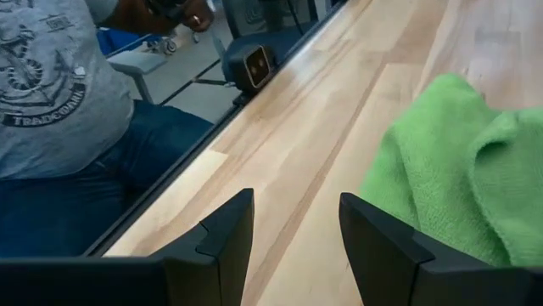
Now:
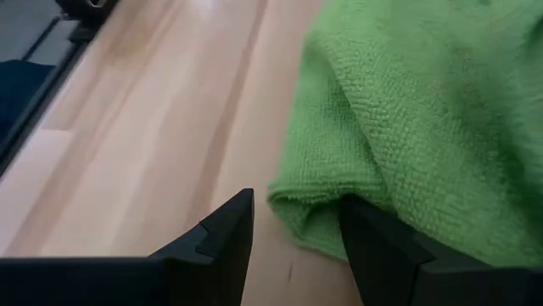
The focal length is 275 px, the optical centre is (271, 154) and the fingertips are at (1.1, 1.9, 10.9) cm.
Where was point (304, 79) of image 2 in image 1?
[381, 152]
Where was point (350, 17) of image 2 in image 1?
[416, 122]
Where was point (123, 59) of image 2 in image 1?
[264, 119]
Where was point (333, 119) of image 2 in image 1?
[394, 177]
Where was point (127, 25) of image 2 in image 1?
[271, 100]
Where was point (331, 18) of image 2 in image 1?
[405, 121]
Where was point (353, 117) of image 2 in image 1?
[406, 179]
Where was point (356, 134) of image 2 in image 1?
[406, 189]
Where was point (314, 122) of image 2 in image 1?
[382, 177]
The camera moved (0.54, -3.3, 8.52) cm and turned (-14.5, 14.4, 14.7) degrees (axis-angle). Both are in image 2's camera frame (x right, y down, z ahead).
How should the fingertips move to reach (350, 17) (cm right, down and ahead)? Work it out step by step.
In image 1: (416, 122)
Lens distortion: small
With the camera's turn undone = (416, 122) rotated by (14.5, -14.4, -14.7) degrees = (323, 27)
Parallax in x = 323 - 350 = -27 px
Pixels from centre = 323 - 271 = 52 px
Depth = (focal length · move right - pixels from centre · move ahead) / parallax = (275 · 0.54 - 52 · 8.52) / (-27) = (148.5 - 443.04) / (-27) = -294.54 / (-27) = 10.9 cm
Right of the camera = (x - centre x) · depth / focal length = (350 - 271) · 10.9 / 275 = 3.1 cm
Down from the camera = (y - centre y) · depth / focal length = (17 - 154) · 10.9 / 275 = -5.4 cm
From the fingertips = (right, down, depth) - fingertips = (3.1, -5.4, 10.9) - (1.1, 1.9, 10.9) = (2.0, -7.3, 0.0) cm
If I closed now, would that point be between the fingertips? no
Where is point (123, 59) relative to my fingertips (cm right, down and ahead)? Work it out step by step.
In image 1: (264, 119)
Lens distortion: small
With the camera's turn undone = (264, 119) rotated by (14.5, -14.4, -14.7) degrees = (171, 54)
Parallax in x = 171 - 123 = 48 px
Pixels from centre = 171 - 271 = -100 px
Depth = (focal length · move right - pixels from centre · move ahead) / parallax = (275 · 0.54 - (-100) · 8.52) / 48 = (148.5 - (-852)) / 48 = 1000.5 / 48 = 20.8 cm
Right of the camera ≈ -11.4 cm
Down from the camera ≈ -7.2 cm
From the fingertips = (right, down, depth) - fingertips = (-11.4, -7.2, 20.8) - (1.1, 1.9, 10.9) = (-12.5, -9.1, 9.9) cm
If I closed now, would that point be between the fingertips? no
